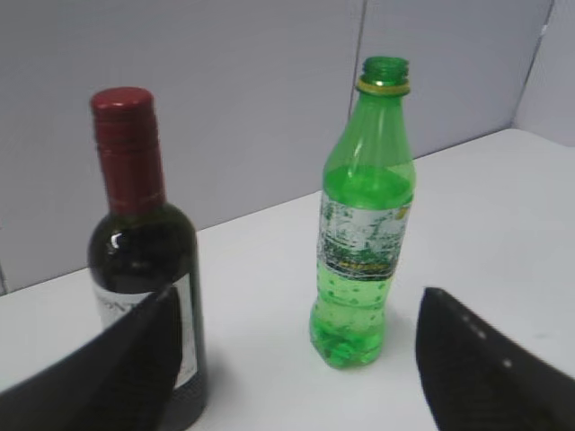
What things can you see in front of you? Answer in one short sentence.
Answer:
I can see a dark wine bottle and a green plastic bottle on a white surface, with the dark tips of my gripper at the bottom.
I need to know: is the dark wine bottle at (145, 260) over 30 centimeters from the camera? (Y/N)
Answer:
N
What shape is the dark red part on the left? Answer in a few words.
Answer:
A narrow upright cylinder
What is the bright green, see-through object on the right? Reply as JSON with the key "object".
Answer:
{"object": "plastic drink bottle"}
